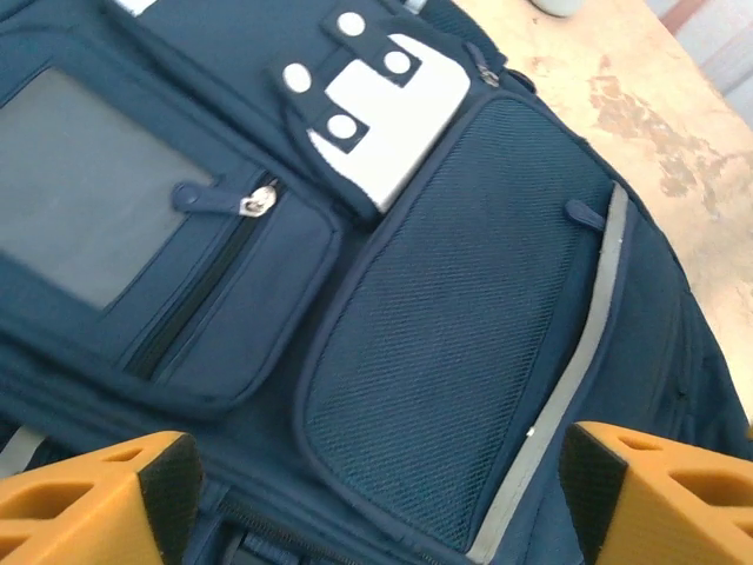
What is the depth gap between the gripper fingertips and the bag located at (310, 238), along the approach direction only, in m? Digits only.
0.130

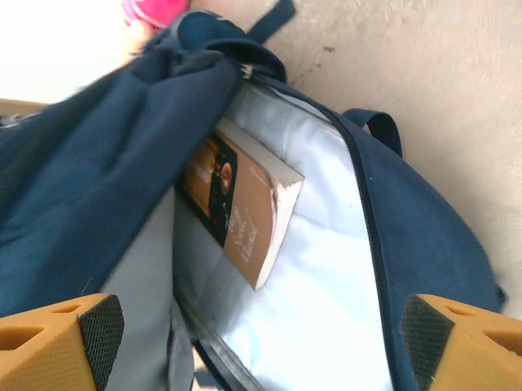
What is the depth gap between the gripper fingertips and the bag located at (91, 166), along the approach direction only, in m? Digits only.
0.094

